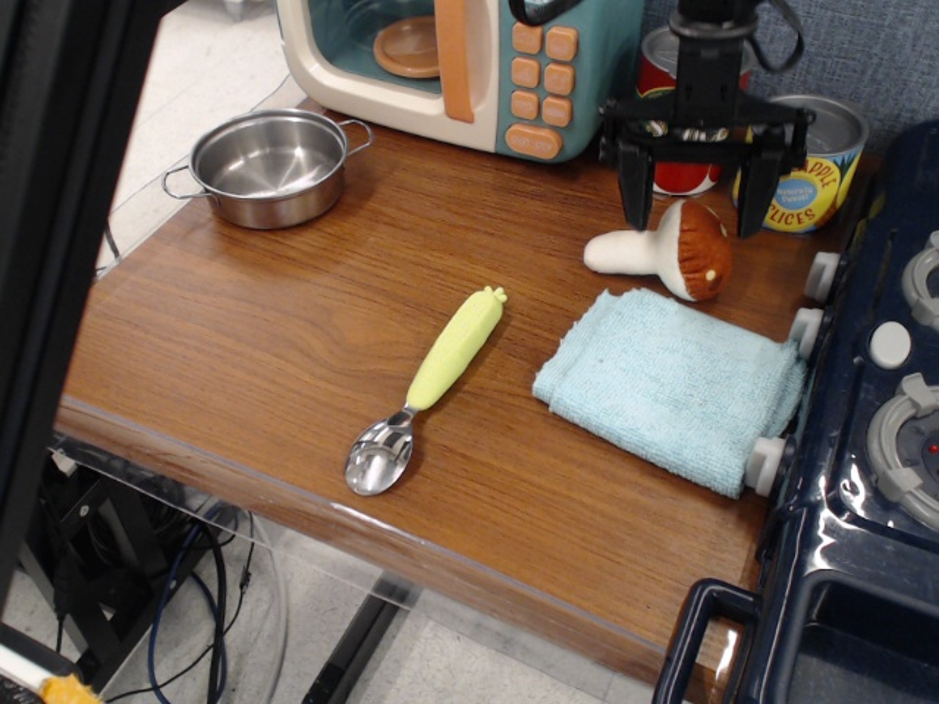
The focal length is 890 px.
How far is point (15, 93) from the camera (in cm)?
14.6
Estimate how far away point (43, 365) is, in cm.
16.6
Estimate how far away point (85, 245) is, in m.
0.164
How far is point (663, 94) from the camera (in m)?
0.459
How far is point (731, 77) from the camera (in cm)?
41.7
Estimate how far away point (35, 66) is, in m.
0.144
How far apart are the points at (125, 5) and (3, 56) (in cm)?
2.1
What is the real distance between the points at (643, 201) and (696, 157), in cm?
3.4
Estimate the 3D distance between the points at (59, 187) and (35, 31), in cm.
2.5
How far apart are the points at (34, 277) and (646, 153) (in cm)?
34.7
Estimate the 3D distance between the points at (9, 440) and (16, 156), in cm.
5.4
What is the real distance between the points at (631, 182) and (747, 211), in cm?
6.1
